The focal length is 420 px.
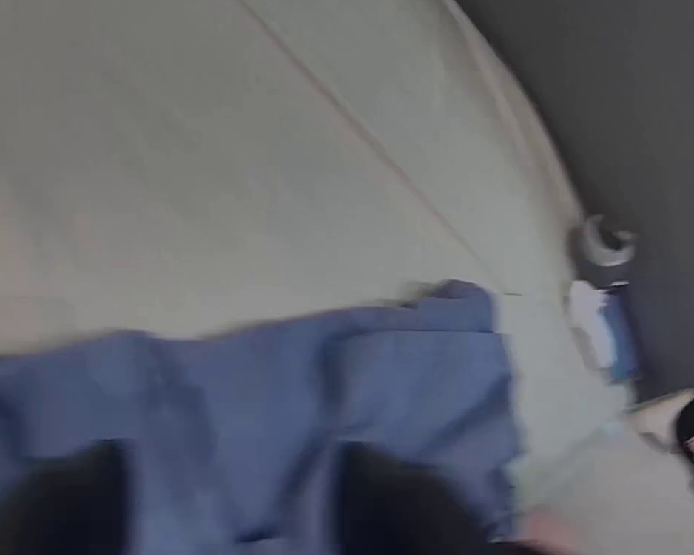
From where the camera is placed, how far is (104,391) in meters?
0.171

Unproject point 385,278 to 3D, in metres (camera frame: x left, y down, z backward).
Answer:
(-0.031, 0.001, -0.332)

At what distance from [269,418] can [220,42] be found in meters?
0.310

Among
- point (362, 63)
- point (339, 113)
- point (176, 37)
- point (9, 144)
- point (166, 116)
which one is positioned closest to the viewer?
point (9, 144)

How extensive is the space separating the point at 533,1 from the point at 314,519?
3.396 ft

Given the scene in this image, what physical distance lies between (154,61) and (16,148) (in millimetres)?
133

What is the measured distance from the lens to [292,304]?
10.53 inches

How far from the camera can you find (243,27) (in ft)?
1.146

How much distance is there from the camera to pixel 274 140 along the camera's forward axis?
312 millimetres

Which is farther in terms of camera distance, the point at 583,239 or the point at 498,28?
the point at 498,28

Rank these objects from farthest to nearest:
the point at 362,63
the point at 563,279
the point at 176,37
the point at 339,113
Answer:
1. the point at 563,279
2. the point at 362,63
3. the point at 339,113
4. the point at 176,37

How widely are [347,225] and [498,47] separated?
2.667ft

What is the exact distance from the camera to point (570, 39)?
73.2 cm

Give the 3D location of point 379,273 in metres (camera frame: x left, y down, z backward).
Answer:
(-0.025, -0.003, -0.329)

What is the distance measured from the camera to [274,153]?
307 mm

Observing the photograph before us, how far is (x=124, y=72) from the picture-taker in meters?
0.247

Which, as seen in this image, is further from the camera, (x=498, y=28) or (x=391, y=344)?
(x=498, y=28)

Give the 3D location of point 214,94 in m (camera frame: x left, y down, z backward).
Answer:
(0.096, -0.142, -0.292)

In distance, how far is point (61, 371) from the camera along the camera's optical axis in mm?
161

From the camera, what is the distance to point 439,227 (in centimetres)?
40.7

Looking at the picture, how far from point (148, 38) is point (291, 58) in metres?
0.145

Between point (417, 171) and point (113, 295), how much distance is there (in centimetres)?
32.1
